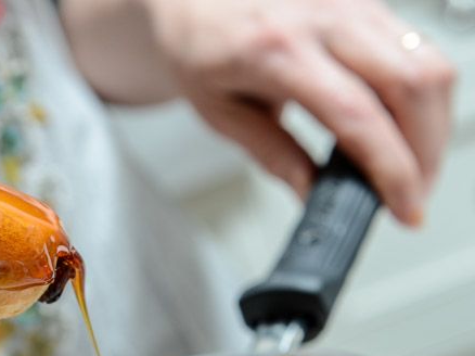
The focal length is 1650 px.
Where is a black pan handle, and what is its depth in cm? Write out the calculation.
Pixel: (316, 251)
Endpoints: (274, 322), (359, 173)
Size in pixels = sqrt((359 - 274)^2 + (322 - 173)^2) = 172 px
Real size ≈ 6.8 cm
Depth = focal length * real size / size in pixels = 1650 * 6.8 / 172 = 65.2 cm
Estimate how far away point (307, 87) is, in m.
0.705
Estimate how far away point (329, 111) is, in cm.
70.1
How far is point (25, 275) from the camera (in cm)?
49.9
